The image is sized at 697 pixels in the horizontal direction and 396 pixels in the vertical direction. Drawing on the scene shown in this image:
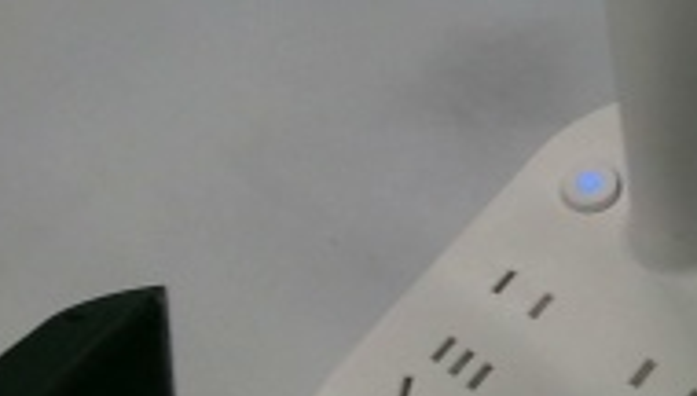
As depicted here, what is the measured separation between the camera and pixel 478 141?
27.5 centimetres

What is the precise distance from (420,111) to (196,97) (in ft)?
0.340

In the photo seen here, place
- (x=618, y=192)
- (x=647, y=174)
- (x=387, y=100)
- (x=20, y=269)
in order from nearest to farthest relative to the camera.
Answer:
(x=647, y=174), (x=618, y=192), (x=387, y=100), (x=20, y=269)

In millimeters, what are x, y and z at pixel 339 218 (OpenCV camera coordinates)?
(-2, 7, 278)

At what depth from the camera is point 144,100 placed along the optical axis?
357 millimetres

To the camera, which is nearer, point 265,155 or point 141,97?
point 265,155

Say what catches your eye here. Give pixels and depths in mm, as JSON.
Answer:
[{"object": "small blue-lit button", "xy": [592, 188], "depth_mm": 210}]

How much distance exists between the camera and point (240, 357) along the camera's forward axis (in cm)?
26.0

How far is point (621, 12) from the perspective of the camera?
13.5 centimetres

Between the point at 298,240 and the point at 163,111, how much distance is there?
10.4 cm

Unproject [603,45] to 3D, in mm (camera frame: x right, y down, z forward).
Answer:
(91, -54, 280)

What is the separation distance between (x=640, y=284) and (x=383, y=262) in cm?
9.3

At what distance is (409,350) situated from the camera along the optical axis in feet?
0.671

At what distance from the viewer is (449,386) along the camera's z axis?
19.4 cm

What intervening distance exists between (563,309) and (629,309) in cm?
1.6

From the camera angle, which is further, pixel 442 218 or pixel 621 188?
pixel 442 218

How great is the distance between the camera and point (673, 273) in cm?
18.9

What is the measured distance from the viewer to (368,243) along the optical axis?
0.877 feet
